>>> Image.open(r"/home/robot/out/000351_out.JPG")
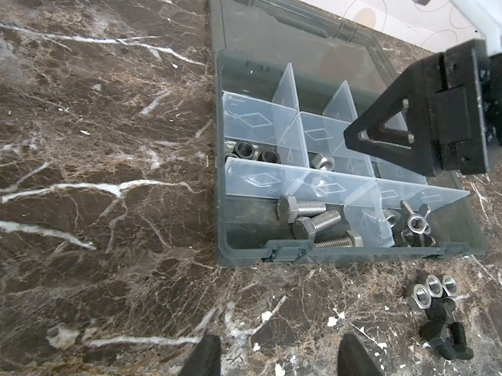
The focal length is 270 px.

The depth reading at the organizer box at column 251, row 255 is 0.19m.
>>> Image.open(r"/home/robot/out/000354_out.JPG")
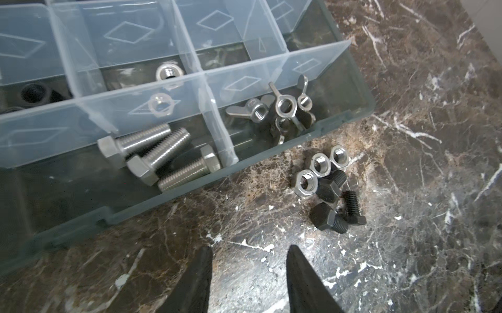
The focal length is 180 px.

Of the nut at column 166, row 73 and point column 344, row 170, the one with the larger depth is point column 344, row 170.
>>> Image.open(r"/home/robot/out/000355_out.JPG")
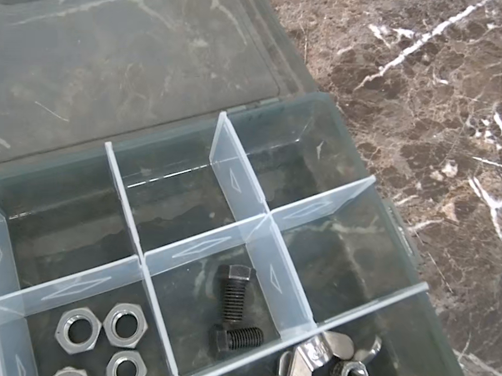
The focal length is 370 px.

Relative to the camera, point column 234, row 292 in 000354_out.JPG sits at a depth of 0.15m.
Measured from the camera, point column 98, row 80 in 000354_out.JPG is 0.14m away.
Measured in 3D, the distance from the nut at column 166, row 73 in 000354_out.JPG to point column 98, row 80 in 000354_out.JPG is 0.05m.
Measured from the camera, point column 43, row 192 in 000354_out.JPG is 0.13m away.
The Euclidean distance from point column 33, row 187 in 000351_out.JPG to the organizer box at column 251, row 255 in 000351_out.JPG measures 0.17m.
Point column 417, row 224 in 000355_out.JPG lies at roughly 0.30m from the camera.
